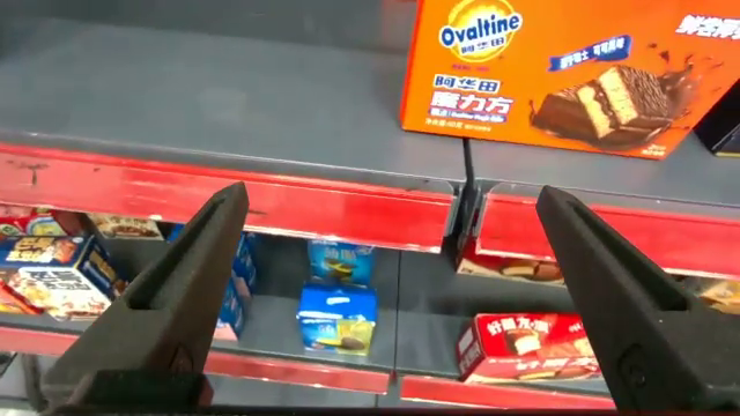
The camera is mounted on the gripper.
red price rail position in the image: column 335, row 202
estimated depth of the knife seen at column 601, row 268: no knife visible
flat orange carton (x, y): column 555, row 69
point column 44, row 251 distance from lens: 18 inches
